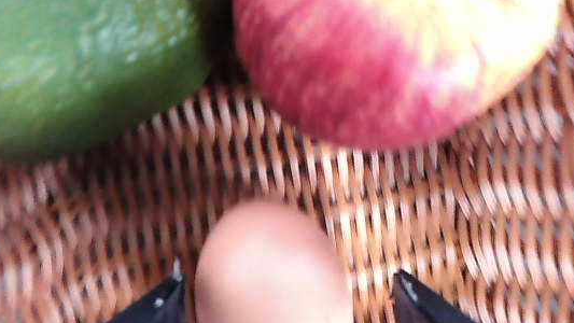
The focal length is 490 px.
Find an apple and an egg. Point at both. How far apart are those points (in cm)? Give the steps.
Apple: pixel (386, 25), depth ~ 8.5 cm
Egg: pixel (271, 283), depth ~ 12.2 cm
Gap across the image ~ 5.8 cm
Depth gap = 12.2 - 8.5 = 3.7 cm
Total distance = sqrt(gap across the image**2 + depth gap**2) = sqrt(5.8**2 + 3.7**2) = 6.9 cm
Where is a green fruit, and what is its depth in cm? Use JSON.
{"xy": [84, 22], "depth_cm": 9.9}
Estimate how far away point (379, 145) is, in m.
0.106
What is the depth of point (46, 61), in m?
0.100
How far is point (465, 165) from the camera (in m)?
0.154
